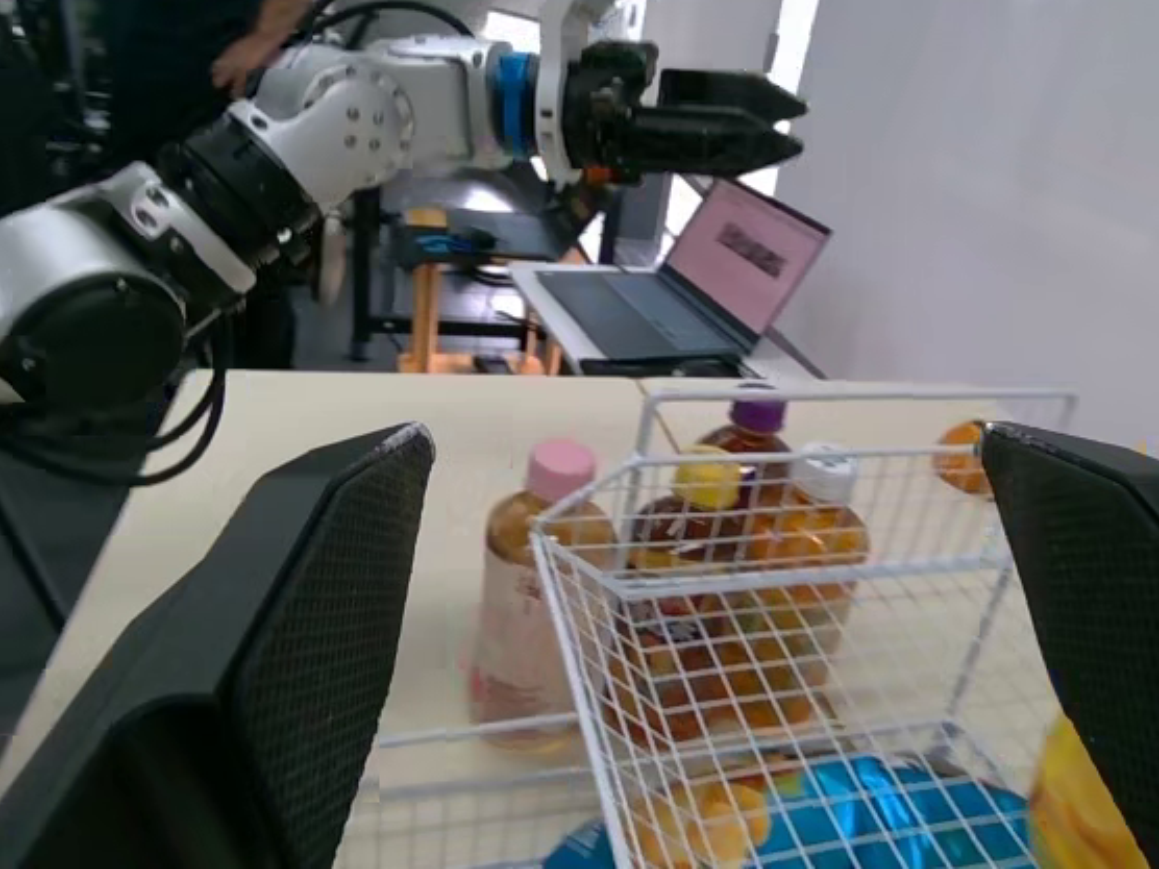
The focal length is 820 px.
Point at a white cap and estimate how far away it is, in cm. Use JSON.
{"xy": [824, 472], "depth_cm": 38.2}
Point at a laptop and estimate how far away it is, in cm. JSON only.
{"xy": [745, 249], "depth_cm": 125.0}
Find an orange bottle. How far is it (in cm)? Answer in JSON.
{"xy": [518, 680], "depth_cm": 37.2}
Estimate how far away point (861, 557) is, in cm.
39.6
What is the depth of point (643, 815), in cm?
29.8
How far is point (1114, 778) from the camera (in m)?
0.077
